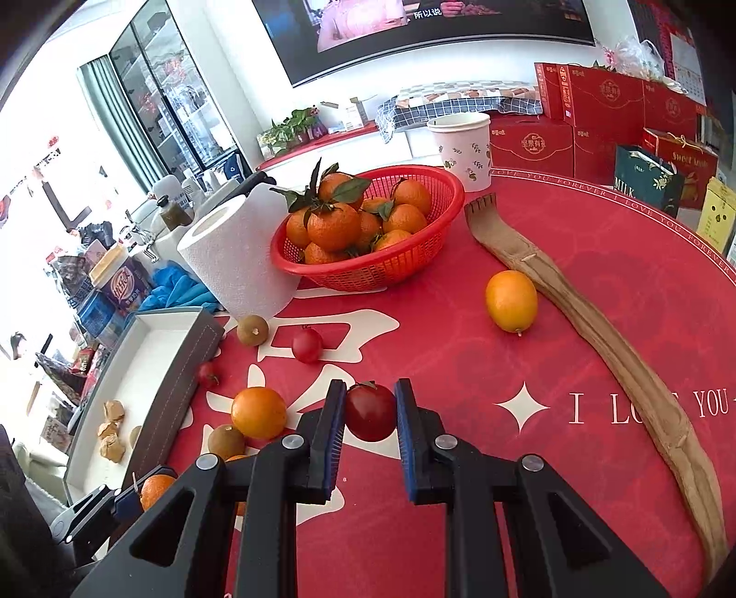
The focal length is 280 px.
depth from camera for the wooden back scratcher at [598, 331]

Approx. 5.1 in

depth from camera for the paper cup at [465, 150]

Approx. 9.7 in

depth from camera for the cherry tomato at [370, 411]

Approx. 4.2 in

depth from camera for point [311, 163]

Approx. 60.9 in

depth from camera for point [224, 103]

Approx. 52.3 in

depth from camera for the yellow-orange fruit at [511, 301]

Approx. 5.7 in

